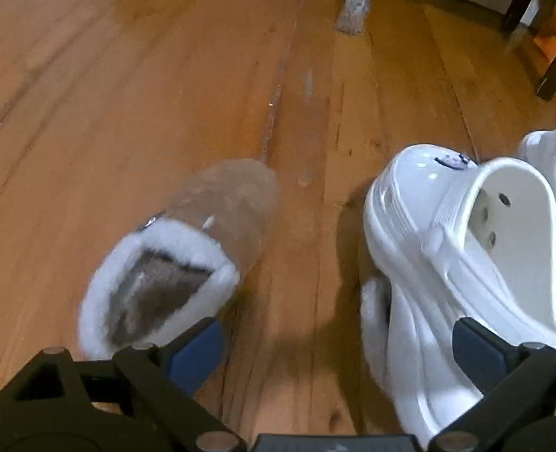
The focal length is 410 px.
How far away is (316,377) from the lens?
0.309 metres

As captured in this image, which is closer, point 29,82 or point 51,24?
point 29,82

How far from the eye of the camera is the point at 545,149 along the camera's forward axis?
278mm

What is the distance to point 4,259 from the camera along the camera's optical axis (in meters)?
0.318

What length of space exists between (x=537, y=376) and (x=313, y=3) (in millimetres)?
780

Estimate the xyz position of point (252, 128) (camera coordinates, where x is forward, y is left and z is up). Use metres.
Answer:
(0.464, 0.031, 0.112)

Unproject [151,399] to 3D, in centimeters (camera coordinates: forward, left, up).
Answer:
(7.4, 2.6, -3.4)

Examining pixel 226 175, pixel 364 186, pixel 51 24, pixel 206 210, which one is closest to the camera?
pixel 206 210

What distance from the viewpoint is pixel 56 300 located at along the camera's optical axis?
0.308 metres

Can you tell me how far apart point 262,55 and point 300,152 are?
0.203 metres

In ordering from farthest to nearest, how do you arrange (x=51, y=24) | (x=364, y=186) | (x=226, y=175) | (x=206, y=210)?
(x=51, y=24)
(x=364, y=186)
(x=226, y=175)
(x=206, y=210)

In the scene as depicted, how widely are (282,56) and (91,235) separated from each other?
37.9cm

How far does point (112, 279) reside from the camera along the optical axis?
248mm

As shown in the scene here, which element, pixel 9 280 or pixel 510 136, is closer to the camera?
pixel 9 280

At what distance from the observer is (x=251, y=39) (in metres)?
0.582

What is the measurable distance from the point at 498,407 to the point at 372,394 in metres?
0.263

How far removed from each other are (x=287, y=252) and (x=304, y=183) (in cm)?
8.9

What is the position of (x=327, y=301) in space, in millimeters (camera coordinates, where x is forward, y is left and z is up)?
(351, -42, -66)

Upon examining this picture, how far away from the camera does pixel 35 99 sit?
441mm

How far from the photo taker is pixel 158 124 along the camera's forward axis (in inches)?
17.50

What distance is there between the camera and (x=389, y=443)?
59mm

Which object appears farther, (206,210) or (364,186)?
(364,186)
